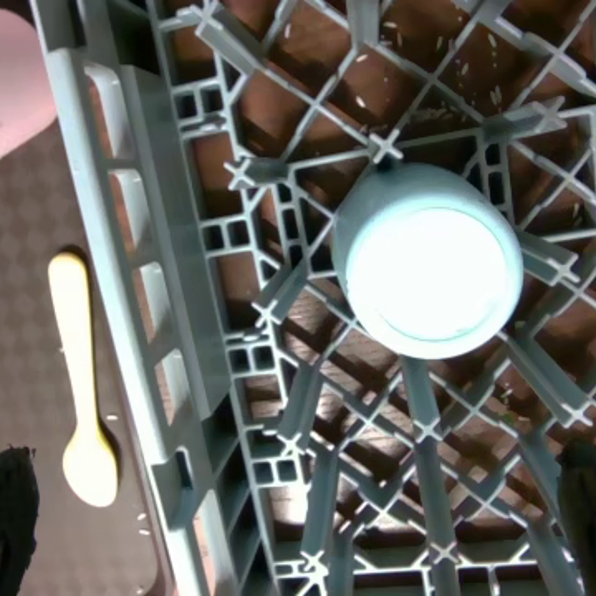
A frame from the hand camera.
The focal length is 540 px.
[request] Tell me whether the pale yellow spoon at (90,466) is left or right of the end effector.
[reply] Left
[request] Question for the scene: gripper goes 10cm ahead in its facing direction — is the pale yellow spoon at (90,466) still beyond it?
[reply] Yes
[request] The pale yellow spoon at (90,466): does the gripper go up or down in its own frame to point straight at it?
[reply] Down
